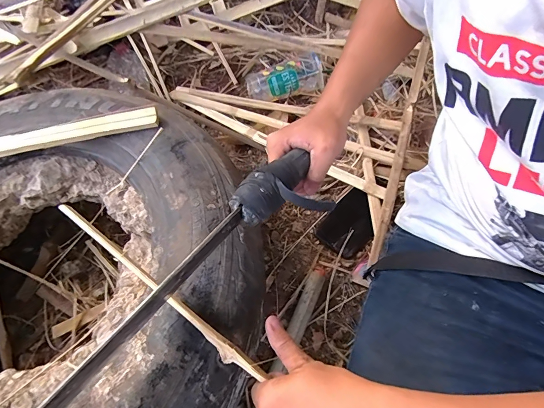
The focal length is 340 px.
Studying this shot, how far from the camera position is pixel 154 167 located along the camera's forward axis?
417 millimetres

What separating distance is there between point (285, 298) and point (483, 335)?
0.879 ft

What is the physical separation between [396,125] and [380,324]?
1.282ft

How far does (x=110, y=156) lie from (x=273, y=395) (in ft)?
1.156

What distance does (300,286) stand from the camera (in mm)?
529

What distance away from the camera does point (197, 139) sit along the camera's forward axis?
1.445ft

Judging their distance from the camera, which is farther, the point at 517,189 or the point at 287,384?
the point at 517,189

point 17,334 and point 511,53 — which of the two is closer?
point 511,53

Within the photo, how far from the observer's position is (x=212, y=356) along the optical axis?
310mm

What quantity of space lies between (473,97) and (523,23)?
6.7 centimetres

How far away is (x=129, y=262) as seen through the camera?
1.061 feet

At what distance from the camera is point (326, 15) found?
2.824 feet

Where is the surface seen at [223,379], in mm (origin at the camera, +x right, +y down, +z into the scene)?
(-45, 164, 318)

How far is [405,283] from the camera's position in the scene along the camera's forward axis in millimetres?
400

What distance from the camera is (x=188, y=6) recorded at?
688mm

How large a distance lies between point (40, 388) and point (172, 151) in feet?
0.931

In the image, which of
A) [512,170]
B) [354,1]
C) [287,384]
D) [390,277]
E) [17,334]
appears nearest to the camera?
[287,384]

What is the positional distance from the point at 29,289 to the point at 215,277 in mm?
396

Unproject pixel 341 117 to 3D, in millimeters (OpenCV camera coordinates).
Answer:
(75, -93, 368)

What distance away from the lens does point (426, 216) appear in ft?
1.433

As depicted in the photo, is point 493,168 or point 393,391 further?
point 493,168

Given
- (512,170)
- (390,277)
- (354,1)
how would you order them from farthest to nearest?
1. (354,1)
2. (390,277)
3. (512,170)

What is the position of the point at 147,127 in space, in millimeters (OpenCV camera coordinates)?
(-161, -99, 440)
